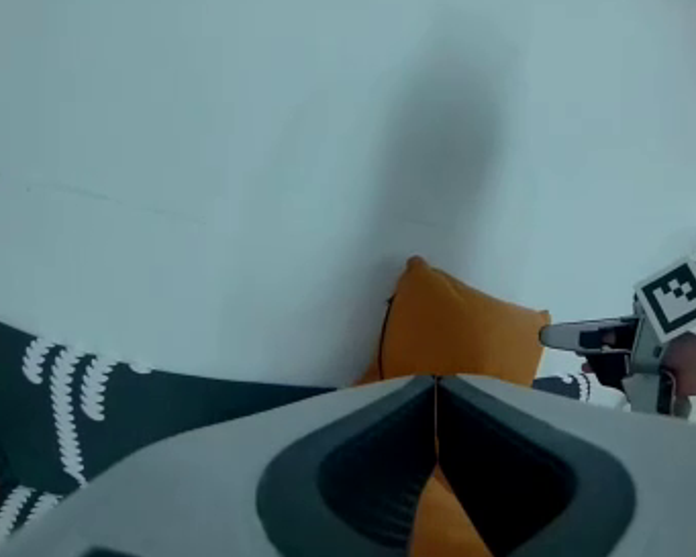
Operator: Would you say the surface at (374, 327) or the surface at (413, 317) is farther from the camera?
Robot: surface at (374, 327)
Operator: Give me the range from the camera to the surface at (180, 47). In cm, please. Round it. Number only.
Robot: 38
Operator: distance camera the surface at (507, 21)
In cm, please. Round it. Number only.
Robot: 40
Operator: For the surface at (339, 41) and the surface at (237, 321), whose distance to the camera is larger?
Robot: surface at (237, 321)
Operator: How far back from the lens is the surface at (552, 219)? In cm, please. Round it. Number only.
Robot: 57
Operator: For the log: distance between the surface at (339, 41) and the surface at (180, 47)? In cm, please. Round it. Number only.
Robot: 24
Operator: how far between the surface at (413, 317) and the surface at (552, 219)
In cm, please. Round it. Number only.
Robot: 40
